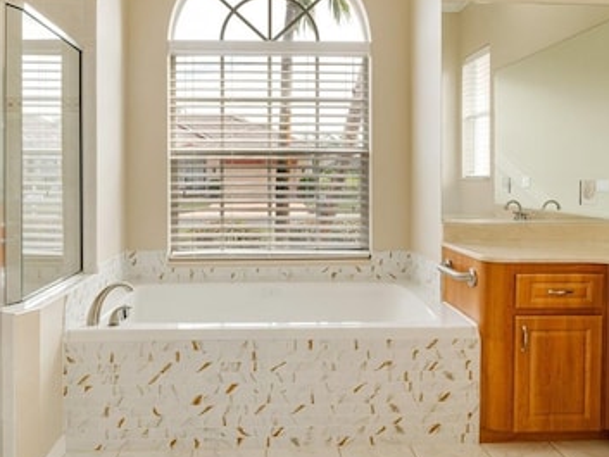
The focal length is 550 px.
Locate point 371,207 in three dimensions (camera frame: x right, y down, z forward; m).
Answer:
(0.41, -0.13, 3.35)

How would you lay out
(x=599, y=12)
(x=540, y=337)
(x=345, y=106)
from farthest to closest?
1. (x=345, y=106)
2. (x=599, y=12)
3. (x=540, y=337)

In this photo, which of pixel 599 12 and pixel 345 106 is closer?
pixel 599 12

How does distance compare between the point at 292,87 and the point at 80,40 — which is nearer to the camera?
the point at 80,40

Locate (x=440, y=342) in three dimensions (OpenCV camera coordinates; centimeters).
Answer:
(58, 48, 242)

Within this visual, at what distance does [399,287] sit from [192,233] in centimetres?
127

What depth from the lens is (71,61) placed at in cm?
252

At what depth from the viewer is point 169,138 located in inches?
128

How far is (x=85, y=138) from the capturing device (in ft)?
8.62

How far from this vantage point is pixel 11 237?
7.01ft

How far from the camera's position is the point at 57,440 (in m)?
2.30

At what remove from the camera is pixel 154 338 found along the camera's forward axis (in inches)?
91.4

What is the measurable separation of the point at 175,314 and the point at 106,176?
889 millimetres

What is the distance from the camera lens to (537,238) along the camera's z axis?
287cm

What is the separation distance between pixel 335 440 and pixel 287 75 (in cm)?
205

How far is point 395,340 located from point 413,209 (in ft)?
3.62

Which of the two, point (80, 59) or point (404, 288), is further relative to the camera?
point (404, 288)

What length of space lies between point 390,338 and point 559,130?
4.75 ft

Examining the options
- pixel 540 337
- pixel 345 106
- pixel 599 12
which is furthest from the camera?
pixel 345 106

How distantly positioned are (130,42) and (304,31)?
1056mm

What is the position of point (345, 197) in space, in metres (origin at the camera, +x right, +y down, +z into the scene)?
(0.25, -0.20, 3.39)

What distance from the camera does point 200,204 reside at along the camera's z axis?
10.9 ft

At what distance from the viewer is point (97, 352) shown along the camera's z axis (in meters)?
2.33
